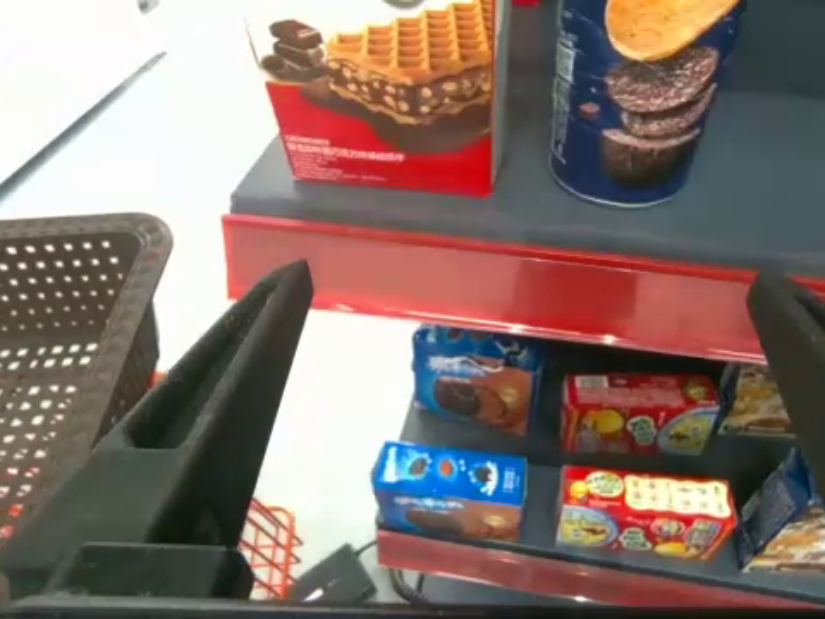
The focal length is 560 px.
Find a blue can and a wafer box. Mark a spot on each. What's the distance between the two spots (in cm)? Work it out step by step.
Blue can: pixel (640, 61), depth ≈ 19.9 cm
Wafer box: pixel (384, 71), depth ≈ 21.0 cm
Gap in the image plane ≈ 9.3 cm
Depth gap = 21.0 − 19.9 = 1.1 cm
Straight-line distance = √(gap in the image plane² + depth gap²) = √(9.3² + 1.1²) = 9.4 cm
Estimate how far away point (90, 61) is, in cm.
183.6
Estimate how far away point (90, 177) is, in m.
1.64
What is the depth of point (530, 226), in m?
0.24
